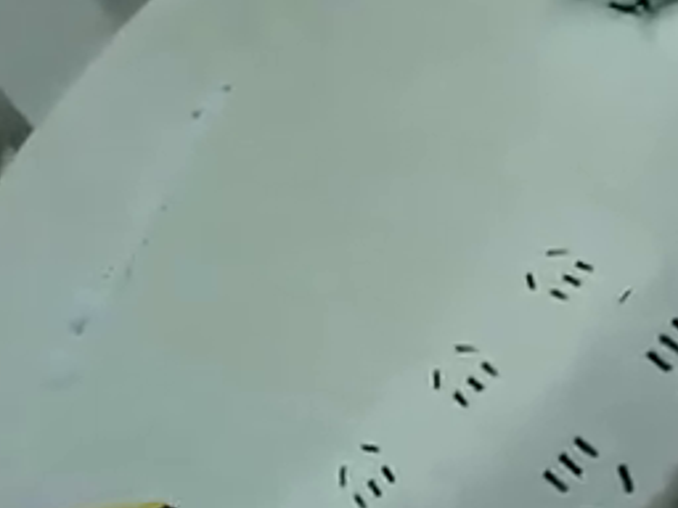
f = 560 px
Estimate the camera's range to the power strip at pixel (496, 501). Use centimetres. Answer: 13.9 cm
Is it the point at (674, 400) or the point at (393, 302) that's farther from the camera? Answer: the point at (393, 302)
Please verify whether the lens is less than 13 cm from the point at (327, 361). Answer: no
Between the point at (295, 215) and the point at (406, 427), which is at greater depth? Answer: the point at (295, 215)
